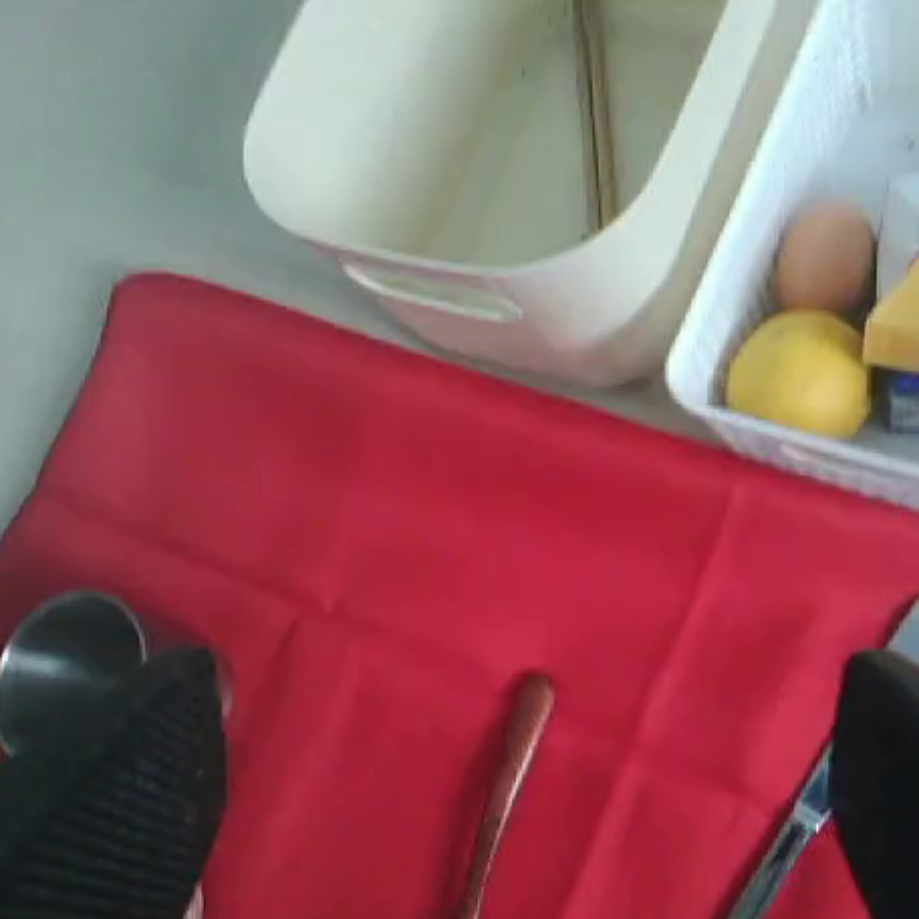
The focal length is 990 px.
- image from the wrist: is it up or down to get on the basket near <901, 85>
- up
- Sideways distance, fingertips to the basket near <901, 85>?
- right by 17.9 cm
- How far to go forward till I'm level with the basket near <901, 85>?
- 39.4 cm
